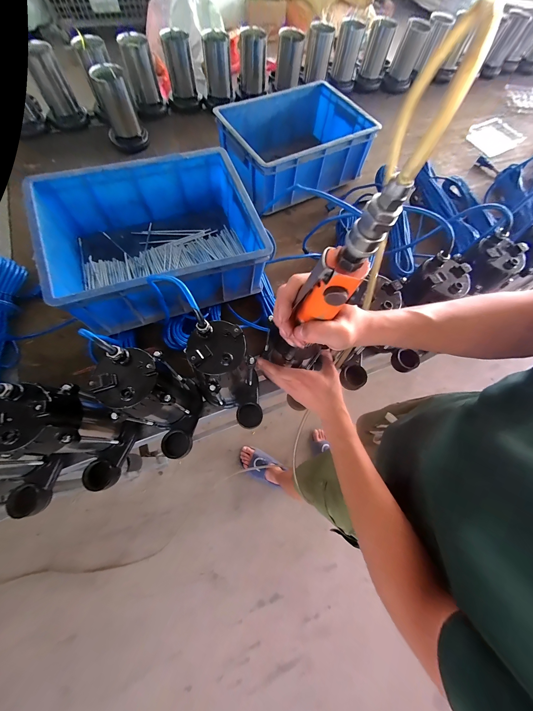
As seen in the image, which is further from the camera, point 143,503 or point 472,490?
point 143,503

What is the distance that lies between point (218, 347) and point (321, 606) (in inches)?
52.62

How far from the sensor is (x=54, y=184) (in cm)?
49.6

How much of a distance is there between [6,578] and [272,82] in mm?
2374

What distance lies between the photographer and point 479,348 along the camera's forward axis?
0.316 m

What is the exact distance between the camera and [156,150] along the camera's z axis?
34.24 inches

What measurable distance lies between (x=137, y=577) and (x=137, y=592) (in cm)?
5.2

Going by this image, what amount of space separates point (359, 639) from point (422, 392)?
3.869 ft

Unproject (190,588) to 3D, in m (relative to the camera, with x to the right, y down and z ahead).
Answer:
(-0.329, 1.011, 1.088)

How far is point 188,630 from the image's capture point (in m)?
1.021

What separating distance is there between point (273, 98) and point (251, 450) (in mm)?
1369

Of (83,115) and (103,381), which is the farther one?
(83,115)

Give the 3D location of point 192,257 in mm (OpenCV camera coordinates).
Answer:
(-180, -238, 606)

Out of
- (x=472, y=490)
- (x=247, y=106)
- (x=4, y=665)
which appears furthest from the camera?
(x=4, y=665)

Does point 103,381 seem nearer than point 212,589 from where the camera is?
Yes

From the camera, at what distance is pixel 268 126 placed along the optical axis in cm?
85.6

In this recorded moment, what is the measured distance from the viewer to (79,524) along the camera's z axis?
48.30 inches

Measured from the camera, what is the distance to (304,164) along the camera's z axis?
0.696m

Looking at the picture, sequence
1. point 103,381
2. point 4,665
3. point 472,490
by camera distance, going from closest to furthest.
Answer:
1. point 472,490
2. point 103,381
3. point 4,665

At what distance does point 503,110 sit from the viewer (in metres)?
1.141

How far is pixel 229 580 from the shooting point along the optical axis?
3.563 feet

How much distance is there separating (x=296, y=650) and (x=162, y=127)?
2097 millimetres

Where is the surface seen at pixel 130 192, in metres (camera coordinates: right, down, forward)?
(-0.309, -0.371, 0.573)
